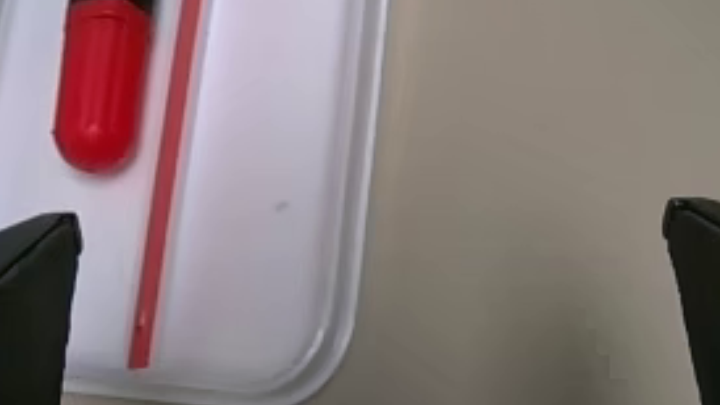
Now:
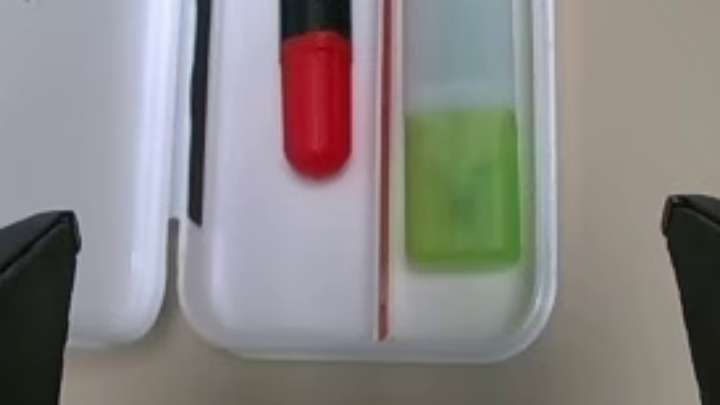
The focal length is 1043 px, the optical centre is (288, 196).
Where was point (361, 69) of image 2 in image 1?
[161, 48]
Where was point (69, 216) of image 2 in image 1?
on the gripper
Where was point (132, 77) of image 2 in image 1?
out of view
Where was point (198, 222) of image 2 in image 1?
out of view
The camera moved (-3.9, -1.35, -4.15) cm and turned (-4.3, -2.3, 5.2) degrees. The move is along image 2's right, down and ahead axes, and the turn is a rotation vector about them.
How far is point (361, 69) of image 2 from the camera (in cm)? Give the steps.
In image 1: (161, 48)
Lens distortion: small
Without the rotation = (161, 48) rotated by (4.3, 2.3, -5.2) degrees = (185, -22)
Disparity in x = 185 - 361 = -176 px
Pixels from centre = 185 - 288 = -103 px
Depth = (focal length * move right - pixels from centre * move ahead) / disparity = (1043 * (-3.9) - (-103) * (-4.15)) / (-176) = (-4067.7 - 427.45) / (-176) = -4495.15 / (-176) = 25.5 cm
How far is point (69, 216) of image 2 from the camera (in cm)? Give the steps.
In image 1: it moves with the camera, so can't triangulate
Estimated depth ~ 12.1 cm
